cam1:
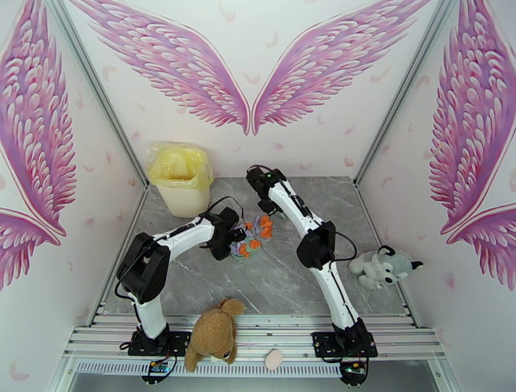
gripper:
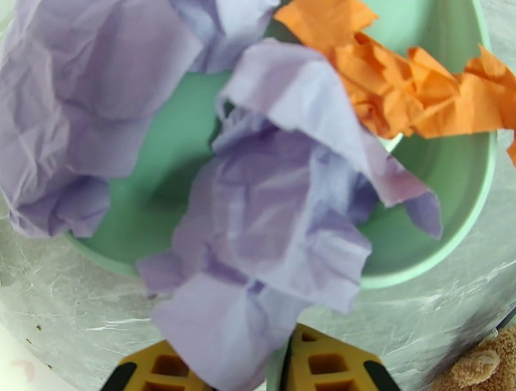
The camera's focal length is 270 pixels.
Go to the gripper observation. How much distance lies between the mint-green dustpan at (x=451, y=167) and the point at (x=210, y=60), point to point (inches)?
3.2 inches

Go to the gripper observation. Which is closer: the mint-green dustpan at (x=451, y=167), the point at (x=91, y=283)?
the mint-green dustpan at (x=451, y=167)

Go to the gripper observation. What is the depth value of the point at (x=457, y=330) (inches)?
5.2 inches

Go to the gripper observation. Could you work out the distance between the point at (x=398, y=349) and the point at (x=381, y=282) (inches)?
5.2 inches

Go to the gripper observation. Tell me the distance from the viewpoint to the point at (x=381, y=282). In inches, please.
2.4 inches

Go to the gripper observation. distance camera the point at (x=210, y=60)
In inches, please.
3.0 inches

